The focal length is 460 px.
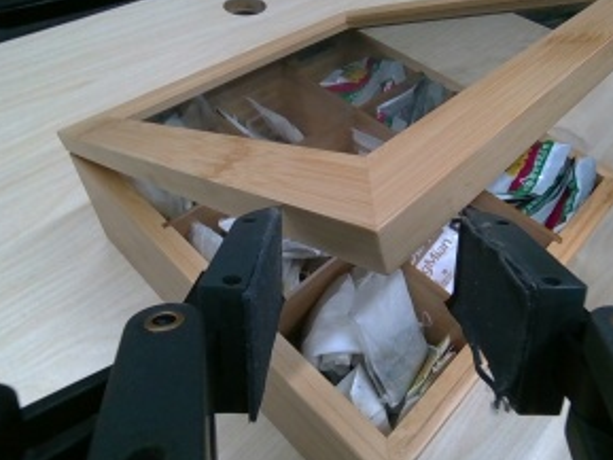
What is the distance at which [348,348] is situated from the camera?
0.196 m

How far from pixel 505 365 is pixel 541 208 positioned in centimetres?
20.5

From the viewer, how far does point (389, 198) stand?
0.305 ft

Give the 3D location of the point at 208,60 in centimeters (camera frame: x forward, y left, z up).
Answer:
(45.6, 9.6, 16.8)

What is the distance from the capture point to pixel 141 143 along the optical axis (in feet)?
0.660

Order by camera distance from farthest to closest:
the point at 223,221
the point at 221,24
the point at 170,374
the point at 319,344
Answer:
the point at 221,24, the point at 223,221, the point at 319,344, the point at 170,374

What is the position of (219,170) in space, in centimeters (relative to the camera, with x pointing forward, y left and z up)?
(14.4, 2.7, 1.8)

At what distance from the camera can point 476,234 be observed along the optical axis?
0.087 meters

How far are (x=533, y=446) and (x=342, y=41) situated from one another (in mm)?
302

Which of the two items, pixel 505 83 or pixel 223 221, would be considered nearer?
pixel 505 83

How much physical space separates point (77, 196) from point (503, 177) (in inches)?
11.42

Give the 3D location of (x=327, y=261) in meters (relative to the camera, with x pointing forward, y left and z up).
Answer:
(0.217, -0.010, -0.015)

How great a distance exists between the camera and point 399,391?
0.655ft

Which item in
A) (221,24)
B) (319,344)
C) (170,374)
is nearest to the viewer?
(170,374)

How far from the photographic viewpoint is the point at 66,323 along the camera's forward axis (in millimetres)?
273

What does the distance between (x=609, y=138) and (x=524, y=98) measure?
1.189 feet

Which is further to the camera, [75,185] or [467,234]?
[75,185]

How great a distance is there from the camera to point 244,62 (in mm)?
309

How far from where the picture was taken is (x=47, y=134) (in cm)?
37.6

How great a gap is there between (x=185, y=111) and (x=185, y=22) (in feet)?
0.907

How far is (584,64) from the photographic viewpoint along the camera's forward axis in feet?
0.445

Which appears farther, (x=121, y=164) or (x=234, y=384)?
(x=121, y=164)

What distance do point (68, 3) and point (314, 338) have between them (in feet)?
3.678
